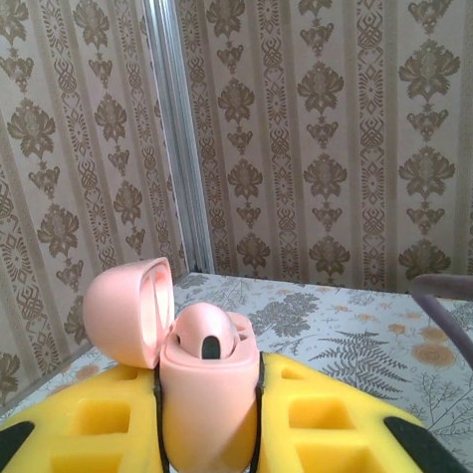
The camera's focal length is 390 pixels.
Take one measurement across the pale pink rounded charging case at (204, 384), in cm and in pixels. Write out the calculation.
True size ≈ 4.4 cm
Edge pixels: (126, 264), (251, 455)
Size in the image = √((251 − 126)² + (455 − 264)²) = 228 px
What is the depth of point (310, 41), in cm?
56.3
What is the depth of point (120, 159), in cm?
61.9
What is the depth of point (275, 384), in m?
0.070
